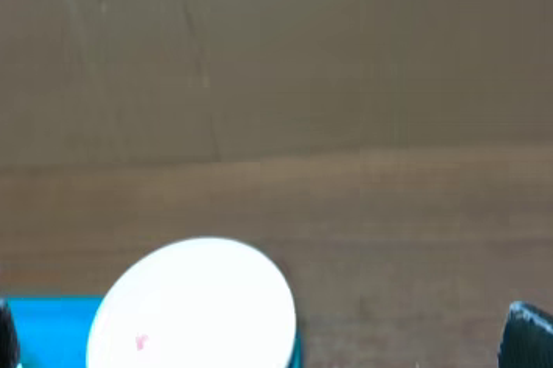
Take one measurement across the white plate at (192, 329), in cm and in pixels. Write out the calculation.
Real size ~ 18.4 cm
Opposite edges: (91, 332), (295, 332)
Size in pixels = 295 - 91 = 204 px
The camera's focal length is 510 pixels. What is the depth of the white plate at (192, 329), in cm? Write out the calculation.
Distance = focal length * real size / size in pixels = 510 * 18.4 / 204 = 46.0 cm
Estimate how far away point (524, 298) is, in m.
0.45
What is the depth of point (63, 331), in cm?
49.5
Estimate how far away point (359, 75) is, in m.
0.60
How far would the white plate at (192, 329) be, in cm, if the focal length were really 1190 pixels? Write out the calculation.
Distance = focal length * real size / size in pixels = 1190 * 18.4 / 204 = 107.3 cm
